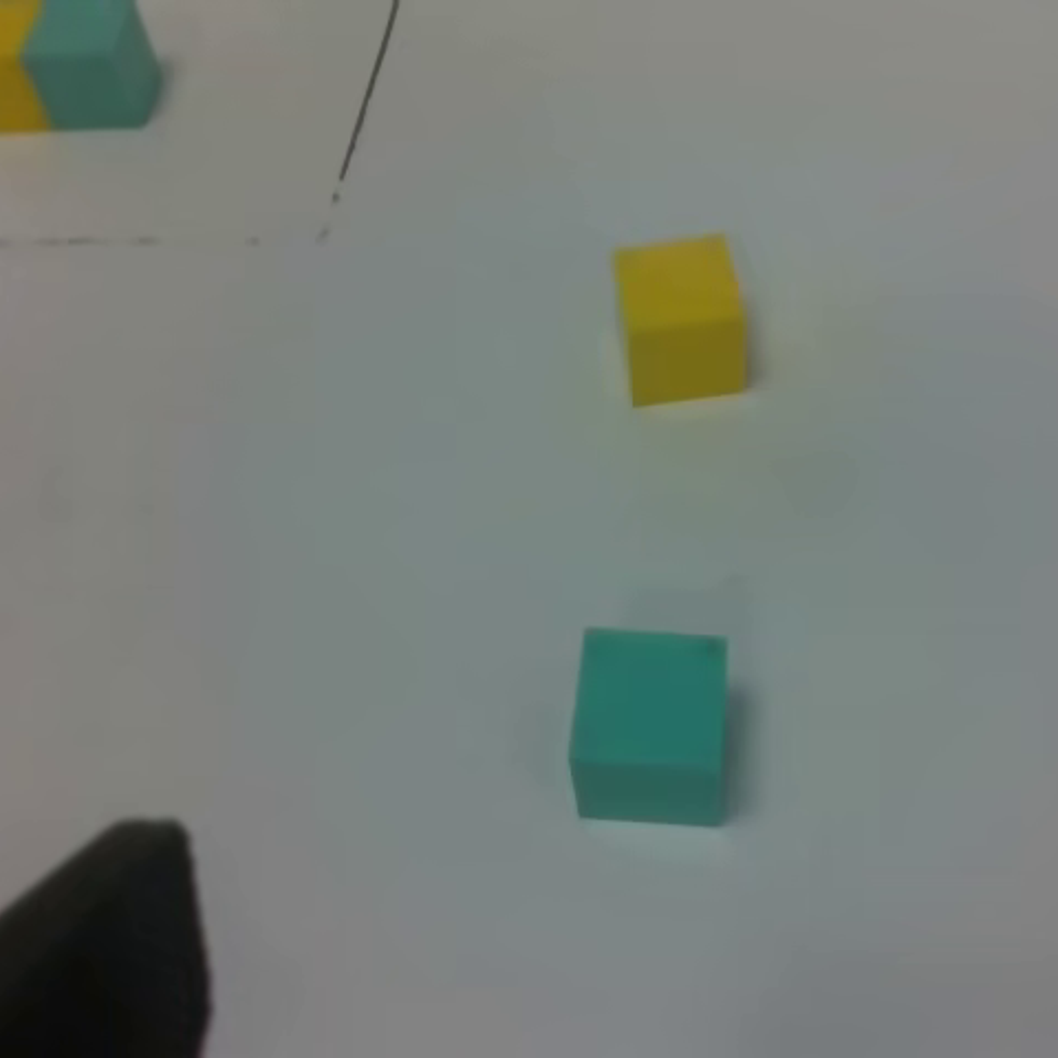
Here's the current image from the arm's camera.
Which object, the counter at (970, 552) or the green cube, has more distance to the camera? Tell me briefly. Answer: Farther: the counter
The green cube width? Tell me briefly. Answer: Probably around 4 cm.
